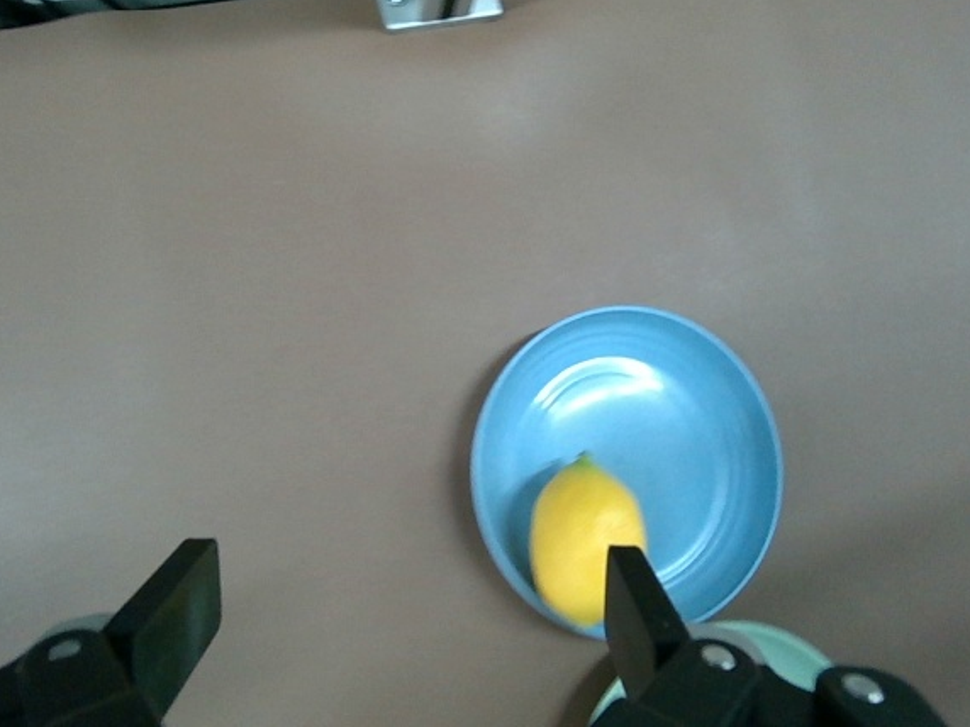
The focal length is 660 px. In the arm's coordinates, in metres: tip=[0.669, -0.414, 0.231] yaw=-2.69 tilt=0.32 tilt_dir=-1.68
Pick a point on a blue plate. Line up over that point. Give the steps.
Blue plate: pixel (636, 387)
Spot straight below the gripper: (371, 504)
Error right in the picture ~ 0.170 m
Error up in the picture ~ 0.068 m
Picture right, in the arm's axes = (cos(yaw), sin(yaw)) = (cos(-2.69), sin(-2.69)) = (-0.900, -0.436)
Picture up, in the arm's axes = (-sin(yaw), cos(yaw)) = (0.436, -0.900)
Move = error right * picture right + error up * picture up = 0.170 * (-0.900, -0.436) + 0.068 * (0.436, -0.900) = (-0.123, -0.135) m
Goal = tip + move = (0.669, -0.414) + (-0.123, -0.135) = (0.546, -0.549) m
Length of the move = sqrt((-0.123)**2 + (-0.135)**2) = 0.183 m
Lined up to begin with (within 0.02 m)? 0.183 >= 0.02, so no
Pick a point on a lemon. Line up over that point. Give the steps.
Lemon: pixel (587, 514)
Spot straight below the gripper: (371, 504)
Error right in the picture ~ 0.114 m
Error up in the picture ~ -0.005 m
Picture right, in the arm's axes = (cos(yaw), sin(yaw)) = (cos(-2.69), sin(-2.69)) = (-0.900, -0.436)
Picture up, in the arm's axes = (-sin(yaw), cos(yaw)) = (0.436, -0.900)
Move = error right * picture right + error up * picture up = 0.114 * (-0.900, -0.436) + (-0.005) * (0.436, -0.900) = (-0.105, -0.045) m
Goal = tip + move = (0.669, -0.414) + (-0.105, -0.045) = (0.564, -0.459) m
Length of the move = sqrt((-0.105)**2 + (-0.045)**2) = 0.114 m
Lined up to begin with (within 0.02 m)? 0.114 >= 0.02, so no
